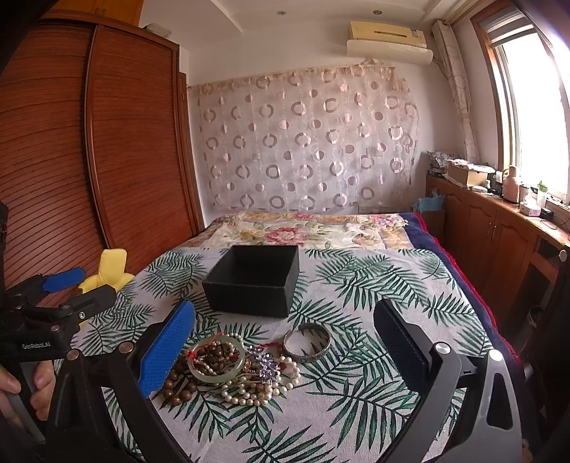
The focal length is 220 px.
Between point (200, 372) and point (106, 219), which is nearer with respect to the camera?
point (200, 372)

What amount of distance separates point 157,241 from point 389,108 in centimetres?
224.6

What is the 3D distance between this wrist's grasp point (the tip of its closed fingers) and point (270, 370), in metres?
0.135

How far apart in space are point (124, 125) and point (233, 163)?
1480 millimetres

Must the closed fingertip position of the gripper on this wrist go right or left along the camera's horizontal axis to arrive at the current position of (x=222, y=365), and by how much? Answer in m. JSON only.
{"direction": "left", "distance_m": 0.076}

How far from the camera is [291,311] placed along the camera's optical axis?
32.1 centimetres

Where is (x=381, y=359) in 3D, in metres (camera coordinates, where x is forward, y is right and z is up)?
(0.217, 0.118, -0.143)

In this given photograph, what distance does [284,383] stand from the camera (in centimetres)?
20.8

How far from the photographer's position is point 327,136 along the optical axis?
1.939m

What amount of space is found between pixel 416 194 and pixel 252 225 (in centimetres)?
171.5

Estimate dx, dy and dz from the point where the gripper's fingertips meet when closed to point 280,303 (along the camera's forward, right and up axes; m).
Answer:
(0.165, -0.006, -0.051)

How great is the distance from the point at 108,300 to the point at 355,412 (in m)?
0.246

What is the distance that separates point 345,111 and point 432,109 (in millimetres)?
960

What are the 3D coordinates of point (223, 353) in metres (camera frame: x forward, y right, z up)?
(0.239, -0.075, -0.141)

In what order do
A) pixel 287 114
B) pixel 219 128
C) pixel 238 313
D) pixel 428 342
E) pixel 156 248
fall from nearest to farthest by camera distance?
1. pixel 428 342
2. pixel 238 313
3. pixel 156 248
4. pixel 287 114
5. pixel 219 128

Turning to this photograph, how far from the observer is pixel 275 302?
0.294 metres

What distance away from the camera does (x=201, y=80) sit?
186.4 cm

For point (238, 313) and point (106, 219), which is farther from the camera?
point (106, 219)

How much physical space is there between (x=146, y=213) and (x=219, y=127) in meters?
1.488

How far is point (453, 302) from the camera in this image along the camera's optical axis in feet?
0.876

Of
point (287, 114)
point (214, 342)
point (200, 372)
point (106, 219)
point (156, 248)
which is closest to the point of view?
point (200, 372)

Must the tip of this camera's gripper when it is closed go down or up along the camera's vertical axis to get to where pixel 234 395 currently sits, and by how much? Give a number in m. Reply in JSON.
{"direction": "down", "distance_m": 0.133}

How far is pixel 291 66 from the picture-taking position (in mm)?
1703

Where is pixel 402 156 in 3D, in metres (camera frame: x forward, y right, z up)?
(1.837, 1.172, 0.836)

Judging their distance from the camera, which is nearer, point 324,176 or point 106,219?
point 106,219

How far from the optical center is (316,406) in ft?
0.578

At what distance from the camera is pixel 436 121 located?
5.262 feet
